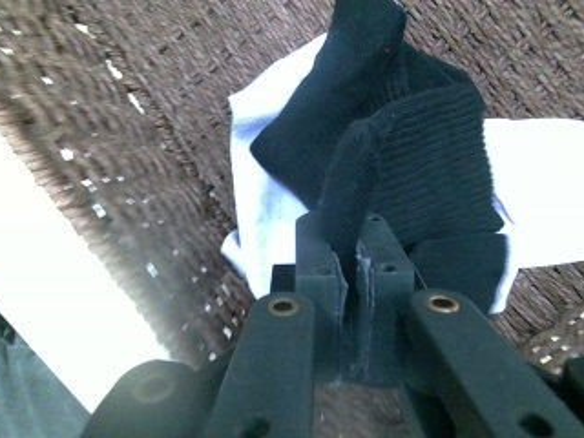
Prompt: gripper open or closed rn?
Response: Mostly closed, jaws near together

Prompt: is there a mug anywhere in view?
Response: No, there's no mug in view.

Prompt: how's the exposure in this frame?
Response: Bright, with blown-out white areas

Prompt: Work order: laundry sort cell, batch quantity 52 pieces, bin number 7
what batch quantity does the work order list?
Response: The batch quantity is 52 pieces.

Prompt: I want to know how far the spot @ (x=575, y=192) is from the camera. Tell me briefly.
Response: 20.0 cm, roughly.

